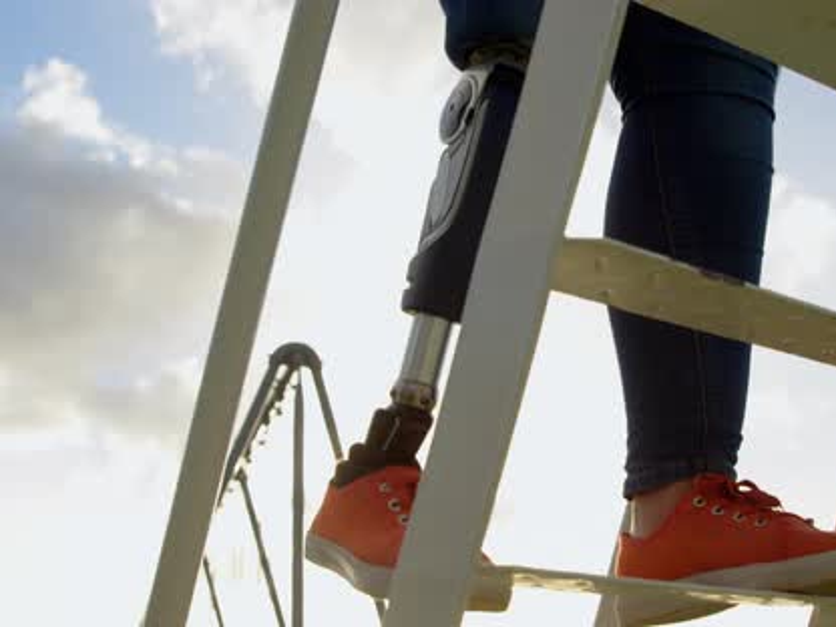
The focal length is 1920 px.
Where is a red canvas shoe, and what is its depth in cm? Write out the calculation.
Location: (376, 535)
Edge pixels: (322, 503), (509, 603)
Size in the image = sqrt((509 - 322)^2 + (603 - 503)^2) = 212 px
Real size: about 22.0 cm
Depth = focal length * real size / size in the image = 1920 * 22.0 / 212 = 199.2 cm
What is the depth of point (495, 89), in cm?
203.3
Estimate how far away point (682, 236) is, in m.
2.01
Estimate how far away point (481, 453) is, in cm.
177.9
